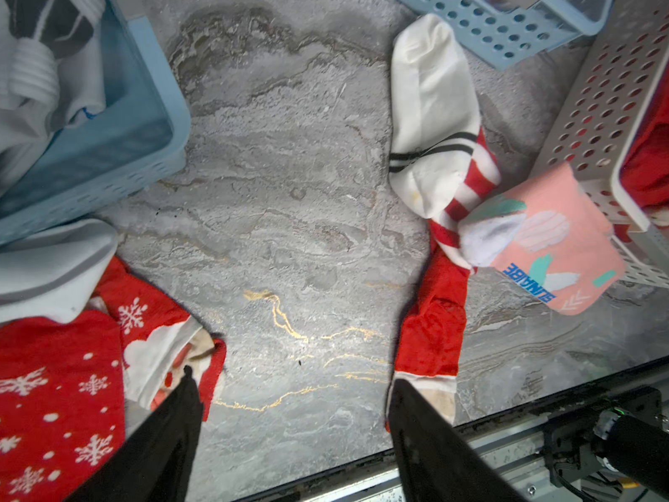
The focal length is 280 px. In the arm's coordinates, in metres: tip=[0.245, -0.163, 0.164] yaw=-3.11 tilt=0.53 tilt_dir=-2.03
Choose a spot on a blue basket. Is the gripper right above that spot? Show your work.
Blue basket: at (103, 159)
Going straight down, the gripper lands at: (248, 298)
Gap right in the picture ~ -0.108 m
Gap up in the picture ~ 0.104 m
Picture right, in the arm's axes = (cos(yaw), sin(yaw)) = (cos(-3.11), sin(-3.11)) = (-1.000, -0.032)
Picture up, in the arm's axes = (-sin(yaw), cos(yaw)) = (0.032, -1.000)
Move = gap right * picture right + gap up * picture up = -0.108 * (-1.000, -0.032) + 0.104 * (0.032, -1.000) = (0.111, -0.101) m
New position = tip + move = (0.245, -0.163) + (0.111, -0.101) = (0.356, -0.264) m
Length of the move = sqrt(0.111**2 + (-0.101)**2) = 0.150 m
Lined up (within 0.02 m)? 0.150 >= 0.02, so no
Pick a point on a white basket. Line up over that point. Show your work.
White basket: at (607, 103)
Going straight down, the gripper lands at: (248, 298)
Gap right in the picture ~ 0.347 m
Gap up in the picture ~ 0.173 m
Picture right, in the arm's axes = (cos(yaw), sin(yaw)) = (cos(-3.11), sin(-3.11)) = (-1.000, -0.032)
Picture up, in the arm's axes = (-sin(yaw), cos(yaw)) = (0.032, -1.000)
Move = gap right * picture right + gap up * picture up = 0.347 * (-1.000, -0.032) + 0.173 * (0.032, -1.000) = (-0.341, -0.184) m
New position = tip + move = (0.245, -0.163) + (-0.341, -0.184) = (-0.096, -0.347) m
Length of the move = sqrt((-0.341)**2 + (-0.184)**2) = 0.387 m
Lined up before moving (within 0.02 m)? 0.387 >= 0.02, so no
